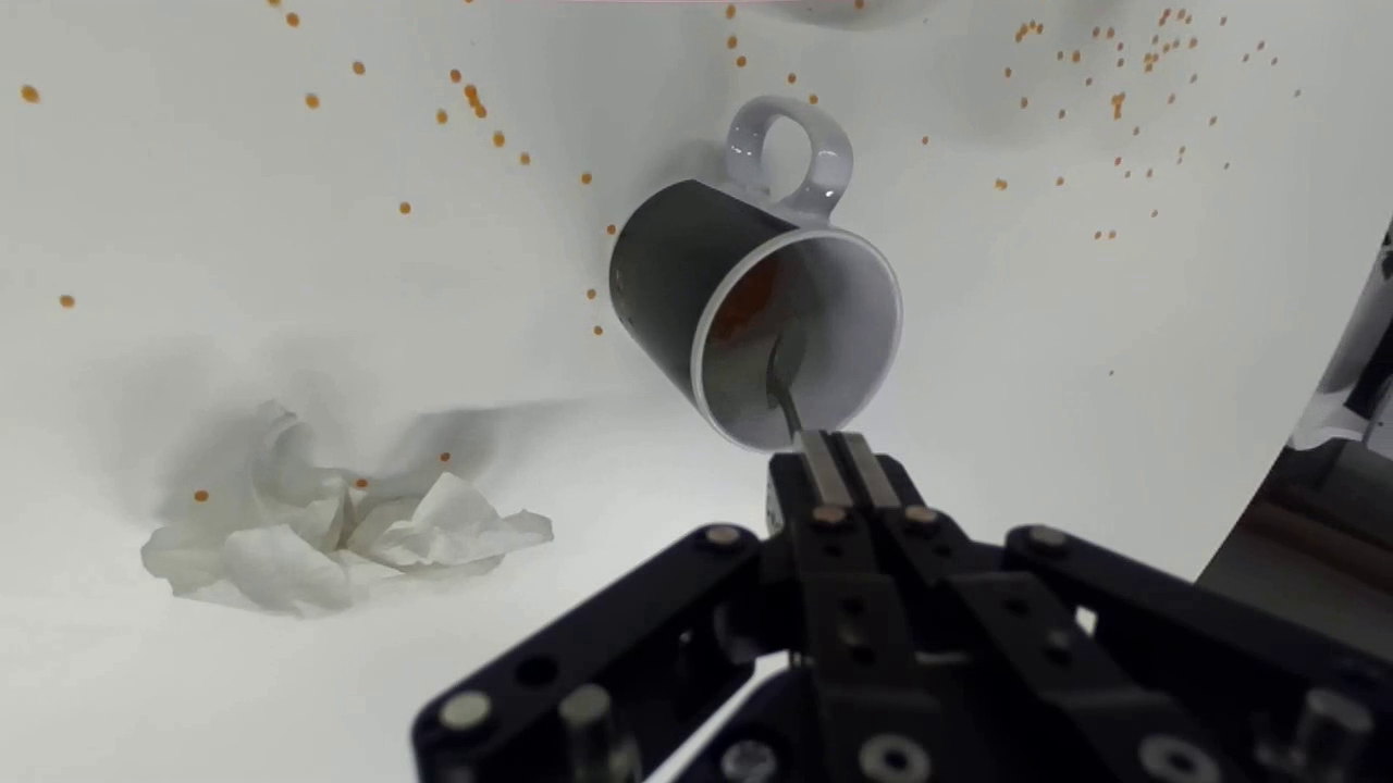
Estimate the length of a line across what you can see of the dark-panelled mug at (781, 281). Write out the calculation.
Actual size ≈ 11.9 cm
Endpoints: (683, 180), (881, 384)
Size in the image = √((881 − 683)² + (384 − 180)²) = 284 px
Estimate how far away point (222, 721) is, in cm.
35.6
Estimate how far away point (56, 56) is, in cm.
23.0
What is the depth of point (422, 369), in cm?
32.0
